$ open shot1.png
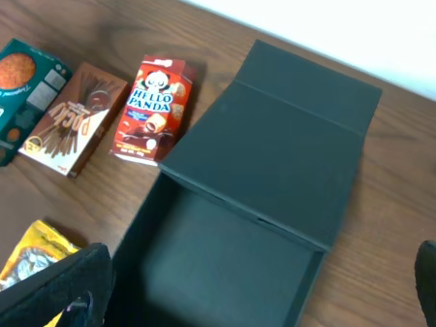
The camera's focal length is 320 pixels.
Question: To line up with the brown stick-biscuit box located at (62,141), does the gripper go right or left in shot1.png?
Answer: left

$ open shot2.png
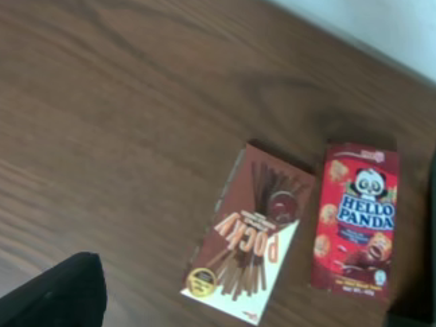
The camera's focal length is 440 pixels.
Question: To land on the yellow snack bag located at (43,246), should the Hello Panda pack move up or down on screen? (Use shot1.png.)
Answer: down

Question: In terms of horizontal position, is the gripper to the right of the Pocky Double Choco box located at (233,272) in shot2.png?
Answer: yes

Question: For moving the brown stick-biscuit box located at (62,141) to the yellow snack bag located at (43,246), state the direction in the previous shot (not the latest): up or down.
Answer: down

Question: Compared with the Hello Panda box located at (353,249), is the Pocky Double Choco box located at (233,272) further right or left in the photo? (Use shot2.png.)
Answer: left

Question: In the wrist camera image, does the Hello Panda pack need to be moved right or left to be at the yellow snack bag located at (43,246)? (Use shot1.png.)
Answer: left

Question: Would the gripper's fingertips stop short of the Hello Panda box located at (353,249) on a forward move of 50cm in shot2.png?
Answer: no

